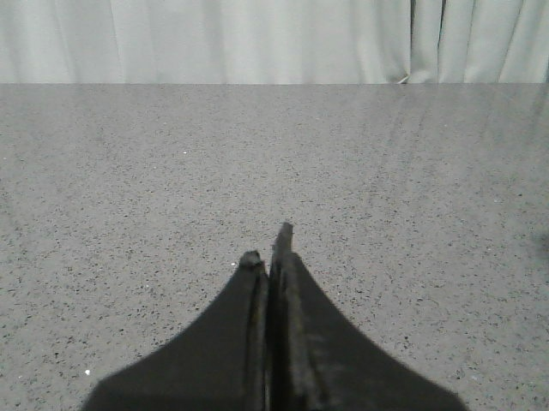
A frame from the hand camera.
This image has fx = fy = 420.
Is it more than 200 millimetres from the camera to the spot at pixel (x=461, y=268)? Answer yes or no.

yes

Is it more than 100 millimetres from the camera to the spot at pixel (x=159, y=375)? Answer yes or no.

no

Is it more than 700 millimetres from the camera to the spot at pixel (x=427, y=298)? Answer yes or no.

no

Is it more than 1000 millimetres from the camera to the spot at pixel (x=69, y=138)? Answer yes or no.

no

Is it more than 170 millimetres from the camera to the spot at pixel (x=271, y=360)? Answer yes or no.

no

